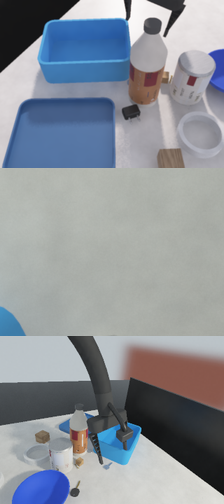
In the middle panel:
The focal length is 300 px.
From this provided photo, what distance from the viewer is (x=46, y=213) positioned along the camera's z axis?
19.0 centimetres

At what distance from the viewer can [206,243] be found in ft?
0.61

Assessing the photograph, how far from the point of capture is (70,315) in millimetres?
189

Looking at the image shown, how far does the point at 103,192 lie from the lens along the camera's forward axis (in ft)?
0.62

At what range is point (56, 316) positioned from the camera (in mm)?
189
